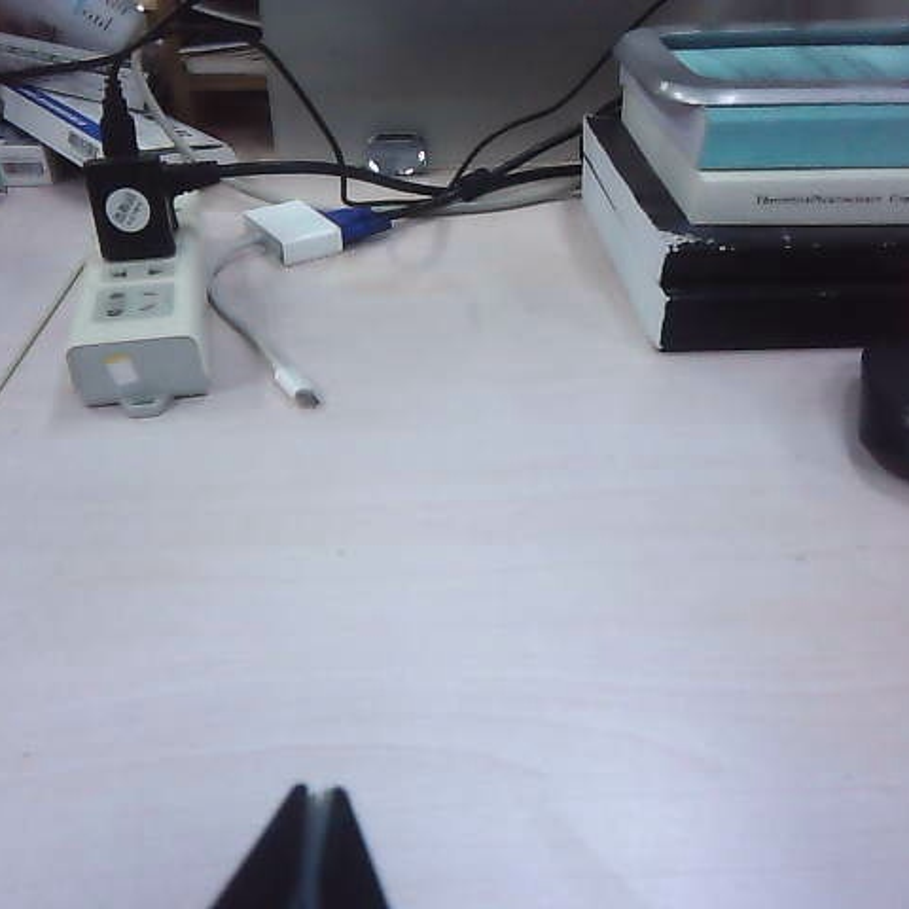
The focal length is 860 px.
distance from fingertips to the power strip at <133, 313> ... 0.315 meters
